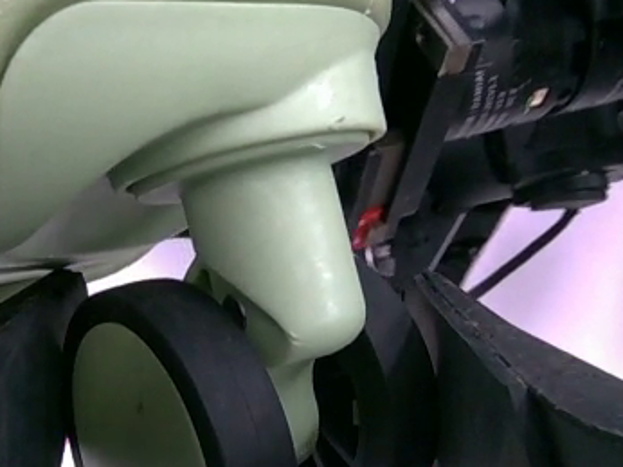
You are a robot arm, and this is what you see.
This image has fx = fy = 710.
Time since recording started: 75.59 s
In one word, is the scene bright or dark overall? Bright
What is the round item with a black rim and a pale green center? A caster wheel
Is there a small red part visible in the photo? Yes, there is a small red part on the dark equipment.
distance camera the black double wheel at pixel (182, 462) Approx. 108 mm.
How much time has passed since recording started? 75.59 s
